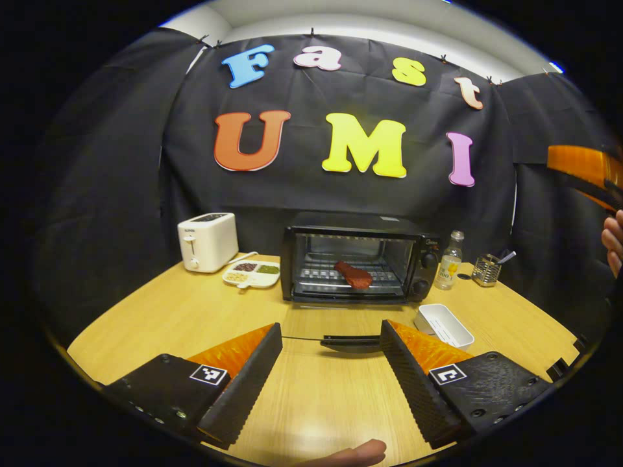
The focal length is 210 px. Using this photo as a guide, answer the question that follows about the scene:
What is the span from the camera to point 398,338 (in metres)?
0.105

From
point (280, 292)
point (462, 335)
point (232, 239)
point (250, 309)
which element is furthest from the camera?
point (232, 239)

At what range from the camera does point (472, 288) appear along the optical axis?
1.458 ft

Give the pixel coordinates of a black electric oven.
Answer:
[352,264]

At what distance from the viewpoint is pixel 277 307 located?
1.361 ft

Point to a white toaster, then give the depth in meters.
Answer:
(207, 241), 0.501 meters

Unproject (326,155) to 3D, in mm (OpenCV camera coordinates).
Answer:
(50, -324, 707)

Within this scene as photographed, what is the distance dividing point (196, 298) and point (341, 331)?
1.093 ft

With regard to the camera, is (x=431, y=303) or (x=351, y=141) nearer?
(x=431, y=303)

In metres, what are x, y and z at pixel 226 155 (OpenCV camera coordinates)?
(-0.335, -0.342, 0.708)

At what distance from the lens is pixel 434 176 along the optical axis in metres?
0.702

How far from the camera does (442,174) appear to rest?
0.697m

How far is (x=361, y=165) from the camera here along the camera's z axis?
28.06 inches

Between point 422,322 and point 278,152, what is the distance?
739 mm

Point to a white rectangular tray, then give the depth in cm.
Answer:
(444,325), 30.4 cm

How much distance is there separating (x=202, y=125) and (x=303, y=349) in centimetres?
91.8

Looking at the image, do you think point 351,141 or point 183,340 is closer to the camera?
point 183,340

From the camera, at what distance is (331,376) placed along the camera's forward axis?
0.235 meters

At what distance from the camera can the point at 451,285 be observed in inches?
17.83

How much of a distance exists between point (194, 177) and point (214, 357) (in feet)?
2.710

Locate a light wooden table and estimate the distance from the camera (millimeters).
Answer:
[180, 318], 331 millimeters
